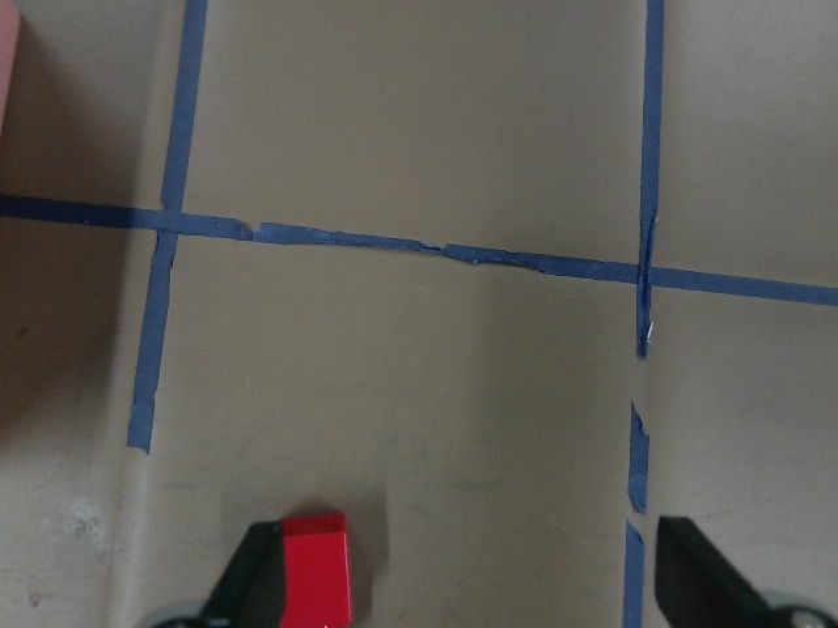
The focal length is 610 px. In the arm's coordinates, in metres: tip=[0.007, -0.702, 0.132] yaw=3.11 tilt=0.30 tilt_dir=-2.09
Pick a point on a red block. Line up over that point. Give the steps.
Red block: at (318, 595)
Spot straight below the gripper: (409, 480)
Offset right in the picture ≈ -0.041 m
Offset up in the picture ≈ -0.040 m
Picture right, in the arm's axes = (cos(yaw), sin(yaw)) = (cos(3.11), sin(3.11)) = (-1.000, 0.032)
Picture up, in the arm's axes = (-sin(yaw), cos(yaw)) = (-0.032, -1.000)
Move = offset right × picture right + offset up × picture up = -0.041 × (-1.000, 0.032) + (-0.040) × (-0.032, -1.000) = (0.042, 0.039) m
New position = tip + move = (0.007, -0.702) + (0.042, 0.039) = (0.049, -0.663) m
Length of the move = √(0.042² + 0.039²) = 0.057 m
Lined up already (within 0.02 m)? 0.057 ≥ 0.02, so no
